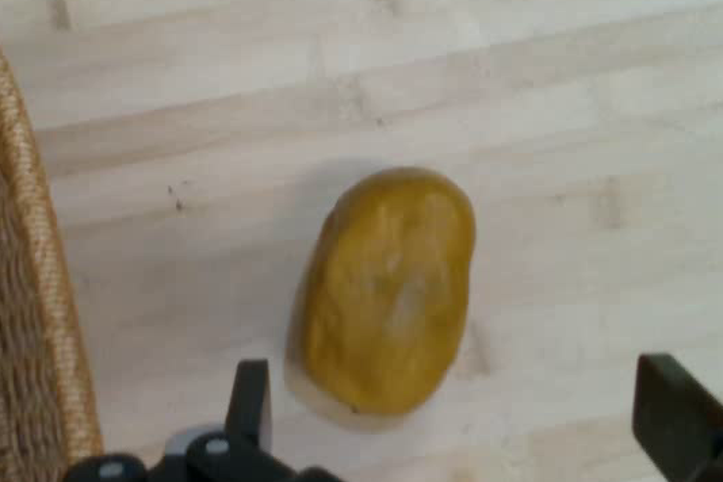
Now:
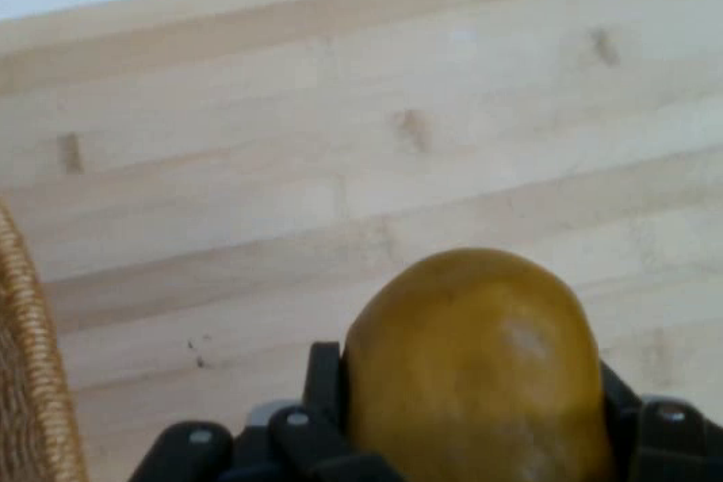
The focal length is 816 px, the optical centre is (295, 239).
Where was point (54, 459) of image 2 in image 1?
[39, 254]
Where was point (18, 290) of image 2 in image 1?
[5, 108]
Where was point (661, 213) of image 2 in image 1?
[620, 72]
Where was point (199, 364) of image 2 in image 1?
[178, 207]
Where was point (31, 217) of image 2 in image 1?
[21, 71]
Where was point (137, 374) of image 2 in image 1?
[121, 214]
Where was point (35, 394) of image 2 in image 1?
[22, 199]
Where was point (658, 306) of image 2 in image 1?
[612, 157]
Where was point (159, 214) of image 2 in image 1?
[142, 70]
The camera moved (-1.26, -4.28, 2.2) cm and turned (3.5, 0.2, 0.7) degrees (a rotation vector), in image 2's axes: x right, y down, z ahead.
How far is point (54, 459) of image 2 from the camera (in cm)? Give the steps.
In image 1: (39, 254)
Lens distortion: small
Without the rotation = (39, 254) rotated by (-3.5, -0.2, -0.7) degrees = (36, 307)
Shift in y = 307 - 459 = -152 px
Pixels from centre = 307 - 239 = 68 px
Depth = (focal length * move down - pixels from centre * move ahead) / shift = (816 * (-4.28) - 68 * 2.2) / (-152) = (-3492.48 - 149.6) / (-152) = -3642.08 / (-152) = 24.0 cm
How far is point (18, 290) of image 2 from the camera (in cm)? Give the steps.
In image 1: (5, 108)
Lens distortion: small
Without the rotation = (5, 108) rotated by (-3.5, -0.2, -0.7) degrees = (3, 162)
Shift in y = 162 - 290 = -128 px
Pixels from centre = 162 - 239 = -77 px
Depth = (focal length * move down - pixels from centre * move ahead) / shift = (816 * (-4.28) - (-77) * 2.2) / (-128) = (-3492.48 - (-169.4)) / (-128) = -3323.08 / (-128) = 26.0 cm
